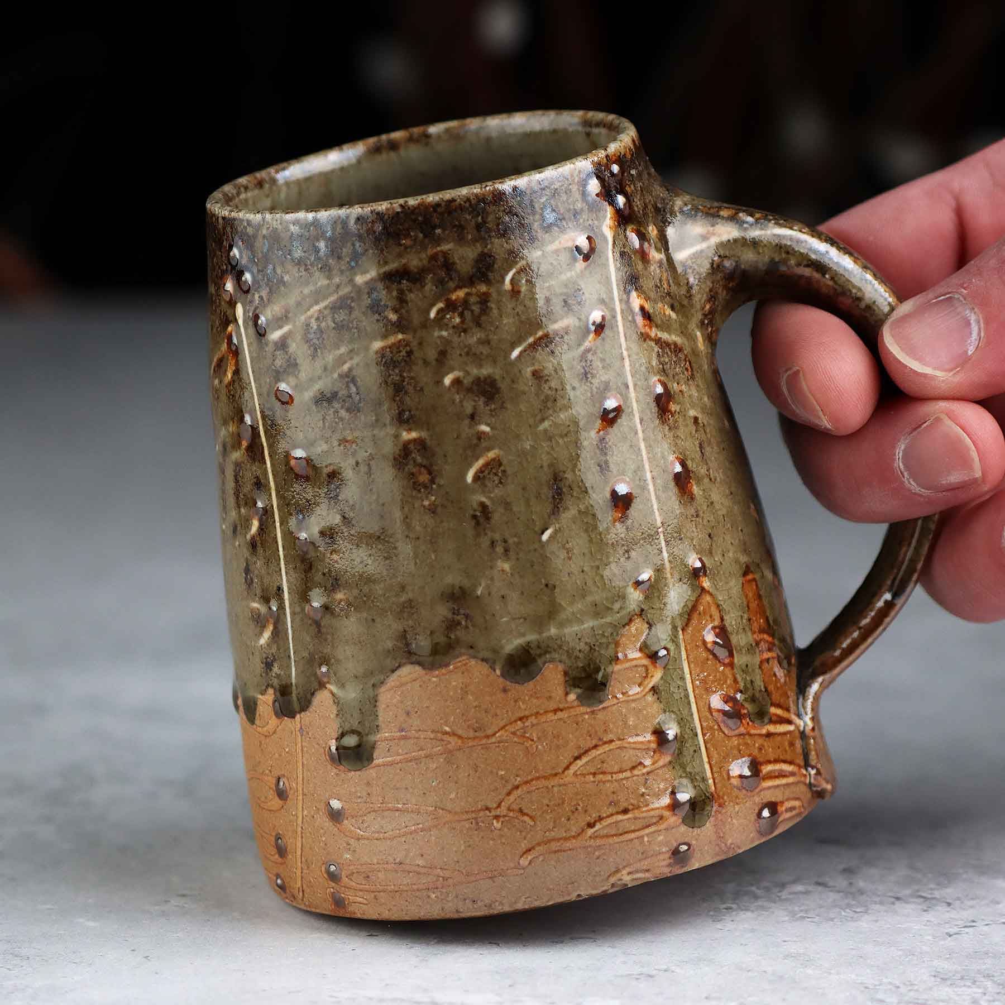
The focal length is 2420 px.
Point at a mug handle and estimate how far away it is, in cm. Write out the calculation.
Position in the image: (864, 305)
Opposite edges: (759, 214), (829, 792)
Size in the image = √((829 - 759)² + (792 - 214)²) = 582 px
Actual size ≈ 9.2 cm
Depth = focal length · actual size / size in the image = 2420 · 9.2 / 582 = 38.3 cm
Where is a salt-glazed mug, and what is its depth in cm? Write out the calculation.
Position in the image: (508, 522)
Opposite edges: (467, 124), (551, 901)
Size in the image = √((551 - 467)² + (901 - 124)²) = 782 px
Actual size ≈ 11.7 cm
Depth = focal length · actual size / size in the image = 2420 · 11.7 / 782 = 36.2 cm
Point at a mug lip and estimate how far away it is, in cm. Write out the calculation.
Position in the image: (408, 137)
Opposite edges: (206, 200), (631, 125)
Size in the image = √((631 - 206)² + (200 - 125)²) = 432 px
Actual size ≈ 7.1 cm
Depth = focal length · actual size / size in the image = 2420 · 7.1 / 432 = 39.8 cm
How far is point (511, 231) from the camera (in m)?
0.356
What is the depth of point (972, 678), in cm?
48.9
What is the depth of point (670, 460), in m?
0.365
